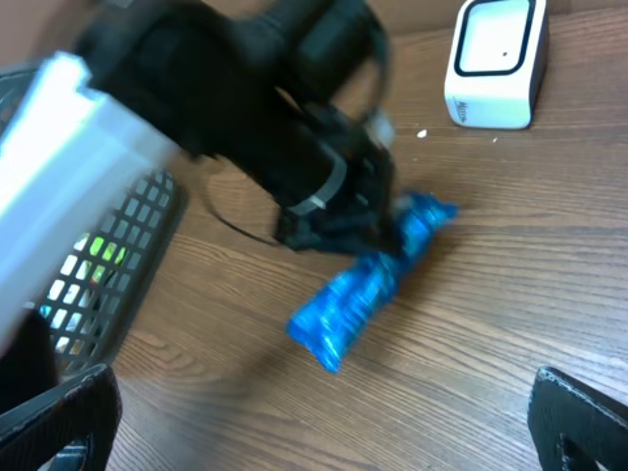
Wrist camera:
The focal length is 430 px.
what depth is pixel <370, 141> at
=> About 32.7 cm
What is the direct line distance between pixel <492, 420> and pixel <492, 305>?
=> About 10.3 cm
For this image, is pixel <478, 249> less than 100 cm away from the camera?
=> Yes
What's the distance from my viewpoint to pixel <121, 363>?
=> About 67.0 cm
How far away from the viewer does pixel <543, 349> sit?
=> About 36.7 cm
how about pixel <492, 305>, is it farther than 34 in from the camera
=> No
